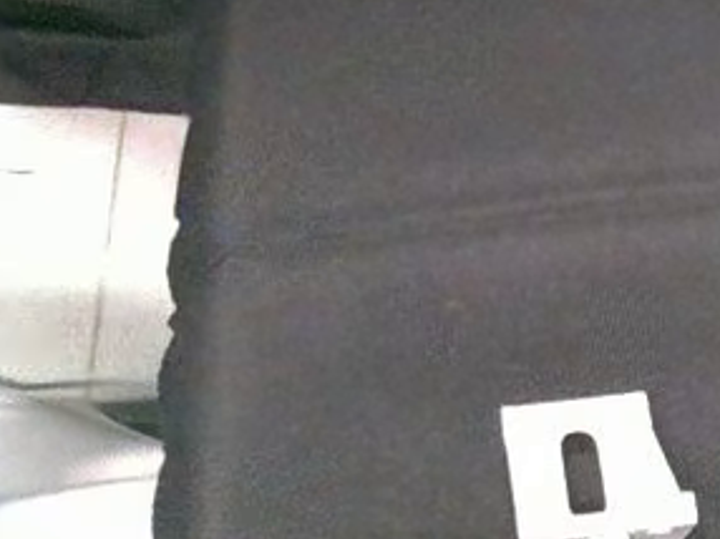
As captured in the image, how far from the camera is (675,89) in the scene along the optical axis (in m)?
0.28

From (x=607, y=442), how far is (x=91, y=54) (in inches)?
43.44

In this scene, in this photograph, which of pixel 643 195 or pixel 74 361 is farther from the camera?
pixel 74 361

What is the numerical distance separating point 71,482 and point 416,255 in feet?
1.76

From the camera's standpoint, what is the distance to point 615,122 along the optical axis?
0.27 metres

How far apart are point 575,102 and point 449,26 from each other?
1.81 inches

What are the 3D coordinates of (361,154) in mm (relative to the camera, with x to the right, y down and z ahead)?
(1, -32, 280)

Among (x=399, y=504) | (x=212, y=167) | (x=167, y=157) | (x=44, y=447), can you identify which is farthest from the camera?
(x=167, y=157)

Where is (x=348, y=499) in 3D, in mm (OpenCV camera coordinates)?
(-2, 55, 240)

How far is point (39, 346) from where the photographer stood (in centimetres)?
112.9

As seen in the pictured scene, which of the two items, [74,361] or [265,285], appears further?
[74,361]

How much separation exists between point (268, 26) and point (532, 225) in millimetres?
104

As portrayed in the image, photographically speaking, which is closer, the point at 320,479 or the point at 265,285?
the point at 320,479

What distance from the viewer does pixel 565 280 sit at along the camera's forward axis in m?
0.26

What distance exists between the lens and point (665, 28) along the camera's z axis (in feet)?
0.94

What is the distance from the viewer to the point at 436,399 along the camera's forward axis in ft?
0.81

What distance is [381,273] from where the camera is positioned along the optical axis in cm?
26.4

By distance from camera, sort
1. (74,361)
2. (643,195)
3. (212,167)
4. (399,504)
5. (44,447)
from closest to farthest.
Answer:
1. (399,504)
2. (643,195)
3. (212,167)
4. (44,447)
5. (74,361)

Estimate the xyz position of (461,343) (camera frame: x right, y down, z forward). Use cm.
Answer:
(2.6, 1.9, 25.2)

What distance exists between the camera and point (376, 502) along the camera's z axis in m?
0.24

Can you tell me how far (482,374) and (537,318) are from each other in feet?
0.07

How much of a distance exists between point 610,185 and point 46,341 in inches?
37.73

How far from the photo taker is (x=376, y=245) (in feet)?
0.88
